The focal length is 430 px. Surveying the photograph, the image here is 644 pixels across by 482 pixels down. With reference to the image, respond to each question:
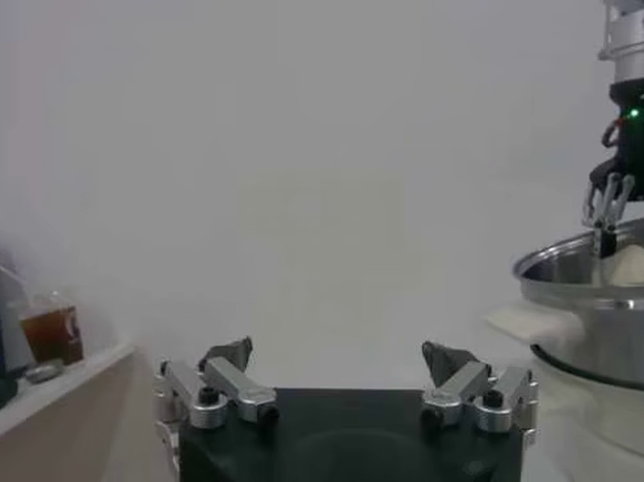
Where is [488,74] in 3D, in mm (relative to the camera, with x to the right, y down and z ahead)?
(265, -265, 690)

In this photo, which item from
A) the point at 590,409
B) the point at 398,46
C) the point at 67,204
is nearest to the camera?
the point at 590,409

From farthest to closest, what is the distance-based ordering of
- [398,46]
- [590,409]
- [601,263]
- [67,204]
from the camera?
[67,204], [398,46], [601,263], [590,409]

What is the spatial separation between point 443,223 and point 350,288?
0.611 feet

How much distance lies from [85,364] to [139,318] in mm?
112

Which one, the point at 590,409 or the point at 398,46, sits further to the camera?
the point at 398,46

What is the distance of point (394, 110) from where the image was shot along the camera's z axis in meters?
0.703

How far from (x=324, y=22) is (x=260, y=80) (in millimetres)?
139

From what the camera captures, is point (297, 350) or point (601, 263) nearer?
point (601, 263)

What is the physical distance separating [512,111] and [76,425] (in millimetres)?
935

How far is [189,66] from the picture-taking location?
725 mm

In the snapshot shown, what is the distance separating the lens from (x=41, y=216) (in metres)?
0.761

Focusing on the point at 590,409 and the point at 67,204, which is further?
the point at 67,204

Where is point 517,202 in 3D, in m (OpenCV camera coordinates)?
(0.314, -0.062, 0.696)

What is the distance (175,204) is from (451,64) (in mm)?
511

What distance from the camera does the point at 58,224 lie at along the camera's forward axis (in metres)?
0.759

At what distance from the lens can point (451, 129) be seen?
698 mm

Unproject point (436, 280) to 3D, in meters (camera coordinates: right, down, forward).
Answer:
(0.188, 0.066, 0.712)

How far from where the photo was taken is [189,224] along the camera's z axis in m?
0.739

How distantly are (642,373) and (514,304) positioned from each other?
11.4 cm

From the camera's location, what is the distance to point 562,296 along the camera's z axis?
1.069 ft

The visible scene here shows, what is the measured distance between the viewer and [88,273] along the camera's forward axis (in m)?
0.760

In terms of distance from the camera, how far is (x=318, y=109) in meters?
0.712
